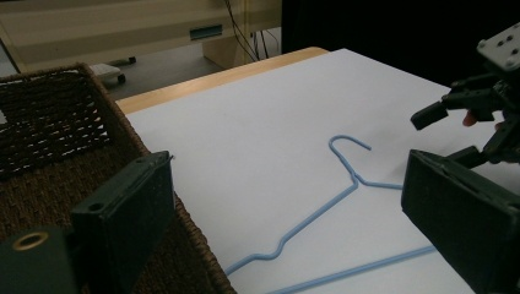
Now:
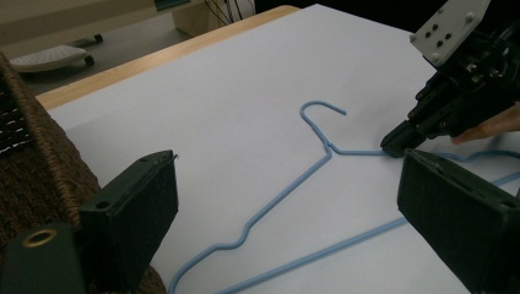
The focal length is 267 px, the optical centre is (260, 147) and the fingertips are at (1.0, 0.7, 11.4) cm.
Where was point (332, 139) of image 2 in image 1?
[359, 170]
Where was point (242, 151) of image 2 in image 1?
[276, 174]
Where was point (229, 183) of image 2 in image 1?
[265, 201]
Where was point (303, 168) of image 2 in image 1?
[332, 194]
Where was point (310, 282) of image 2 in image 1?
out of view
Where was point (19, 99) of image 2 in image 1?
[108, 102]
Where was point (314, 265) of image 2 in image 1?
[344, 281]
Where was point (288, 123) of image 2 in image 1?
[318, 153]
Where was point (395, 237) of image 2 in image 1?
[420, 264]
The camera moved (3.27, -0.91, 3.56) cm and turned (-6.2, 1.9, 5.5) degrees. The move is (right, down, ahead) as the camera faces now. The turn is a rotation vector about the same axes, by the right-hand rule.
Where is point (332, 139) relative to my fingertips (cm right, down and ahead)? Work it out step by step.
In image 1: (359, 170)
Lens distortion: small
With the camera's turn undone = (359, 170) rotated by (6.2, -1.9, -5.5) degrees = (349, 132)
Shift in x = 349 - 332 = 17 px
Pixels from centre = 349 - 260 = 89 px
Depth = (focal length · move right - pixels from centre · move ahead) / shift = (267 · 3.27 - 89 · 3.56) / 17 = (873.09 - 316.84) / 17 = 556.25 / 17 = 32.7 cm
Right of the camera = (x - centre x) · depth / focal length = (332 - 260) · 32.7 / 267 = 8.8 cm
Down from the camera = (y - centre y) · depth / focal length = (139 - 147) · 32.7 / 267 = -1.0 cm
Offset = (right, down, depth) - fingertips = (8.8, -1.0, 32.7) - (1.0, 0.7, 11.4) = (7.8, -1.7, 21.3) cm
Between the fingers? no
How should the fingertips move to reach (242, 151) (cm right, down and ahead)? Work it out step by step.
In image 1: (276, 174)
Lens distortion: small
With the camera's turn undone = (276, 174) rotated by (6.2, -1.9, -5.5) degrees = (268, 144)
Shift in x = 268 - 242 = 26 px
Pixels from centre = 268 - 260 = 8 px
Depth = (focal length · move right - pixels from centre · move ahead) / shift = (267 · 3.27 - 8 · 3.56) / 26 = (873.09 - 28.48) / 26 = 844.61 / 26 = 32.5 cm
Right of the camera = (x - centre x) · depth / focal length = (242 - 260) · 32.5 / 267 = -2.2 cm
Down from the camera = (y - centre y) · depth / focal length = (151 - 147) · 32.5 / 267 = 0.5 cm
Offset = (right, down, depth) - fingertips = (-2.2, 0.5, 32.5) - (1.0, 0.7, 11.4) = (-3.2, -0.2, 21.1) cm
Between the fingers? no
